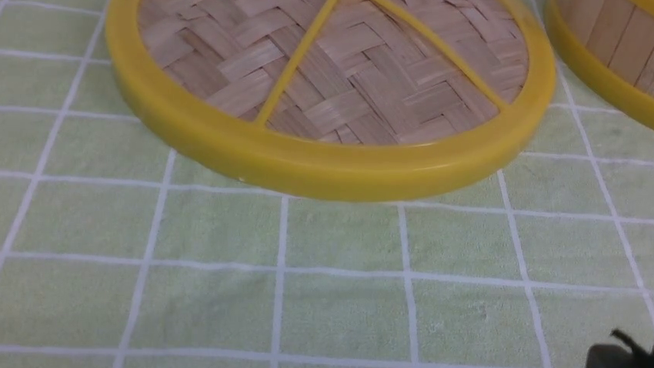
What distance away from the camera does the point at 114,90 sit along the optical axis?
32.5 centimetres

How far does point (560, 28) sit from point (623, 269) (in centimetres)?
16.8

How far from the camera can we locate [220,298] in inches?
9.74

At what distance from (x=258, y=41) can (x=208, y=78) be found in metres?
0.031

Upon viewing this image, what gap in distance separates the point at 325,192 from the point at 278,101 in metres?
0.044

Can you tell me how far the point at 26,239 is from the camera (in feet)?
0.851

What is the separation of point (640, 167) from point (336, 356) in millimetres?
185

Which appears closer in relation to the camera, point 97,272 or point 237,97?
point 97,272

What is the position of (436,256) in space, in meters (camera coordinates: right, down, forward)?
(0.043, 0.029, 0.271)

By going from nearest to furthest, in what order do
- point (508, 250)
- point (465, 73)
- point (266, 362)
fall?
point (266, 362), point (508, 250), point (465, 73)

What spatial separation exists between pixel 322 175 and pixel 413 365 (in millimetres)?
86

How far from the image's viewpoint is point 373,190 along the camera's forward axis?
287 millimetres

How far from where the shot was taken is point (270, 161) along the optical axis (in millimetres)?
281

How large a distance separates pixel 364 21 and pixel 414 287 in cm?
13.6

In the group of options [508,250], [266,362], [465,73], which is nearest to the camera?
[266,362]

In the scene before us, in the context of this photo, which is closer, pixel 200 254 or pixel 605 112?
pixel 200 254

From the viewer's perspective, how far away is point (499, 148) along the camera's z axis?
0.304m

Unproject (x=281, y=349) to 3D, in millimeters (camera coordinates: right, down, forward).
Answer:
(-16, 56, 234)

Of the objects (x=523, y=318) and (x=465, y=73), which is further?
(x=465, y=73)

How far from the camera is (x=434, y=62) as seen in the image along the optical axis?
32.4 cm

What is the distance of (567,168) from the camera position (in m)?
0.319

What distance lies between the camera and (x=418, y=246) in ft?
0.900

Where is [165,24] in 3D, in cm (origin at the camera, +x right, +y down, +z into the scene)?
(-7.3, -7.2, 32.6)
